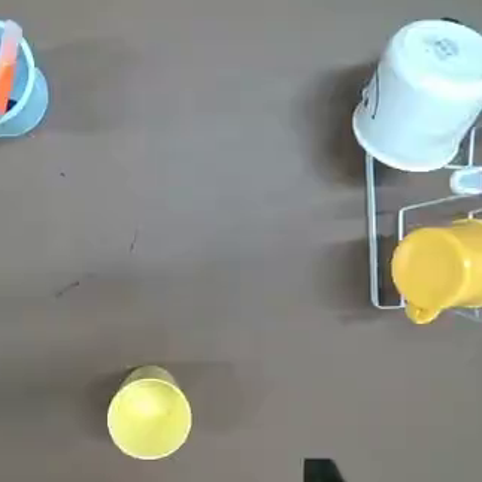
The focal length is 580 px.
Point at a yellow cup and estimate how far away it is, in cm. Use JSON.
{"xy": [149, 415], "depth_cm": 55.8}
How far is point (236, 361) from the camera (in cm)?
60.2
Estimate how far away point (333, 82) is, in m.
0.575
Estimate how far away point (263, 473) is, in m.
0.613
